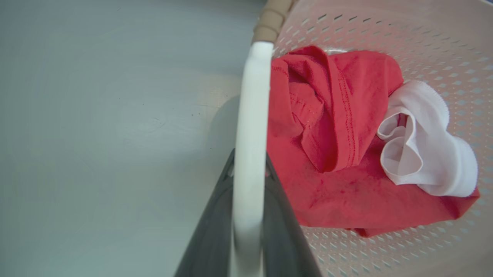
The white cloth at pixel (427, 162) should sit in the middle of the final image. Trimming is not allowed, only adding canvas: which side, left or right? Right.
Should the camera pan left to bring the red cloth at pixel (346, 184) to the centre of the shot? No.
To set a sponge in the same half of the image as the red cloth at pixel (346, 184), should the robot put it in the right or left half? Right.
